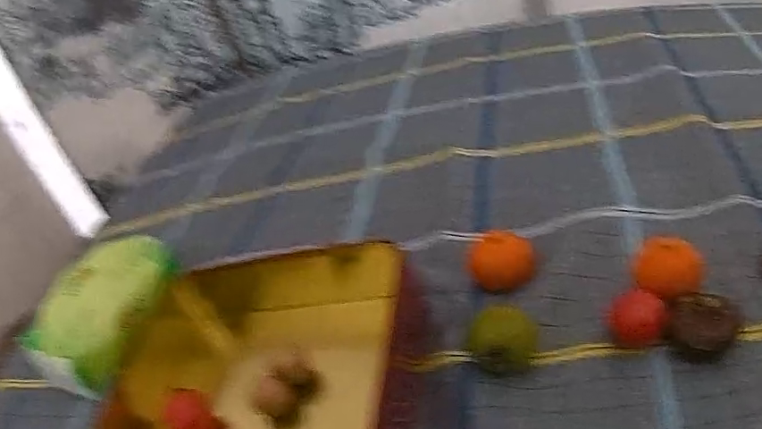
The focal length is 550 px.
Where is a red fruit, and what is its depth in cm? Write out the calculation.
Location: (640, 315)
Edges: (637, 289), (637, 348)
Apparent size = 348 - 289 = 59 px
Real size ≈ 3.1 cm
Distance from the camera = focal length · real size / apparent size = 550 · 3.1 / 59 = 28.9 cm
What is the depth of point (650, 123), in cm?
42.8
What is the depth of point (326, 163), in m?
0.518
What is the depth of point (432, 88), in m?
0.580
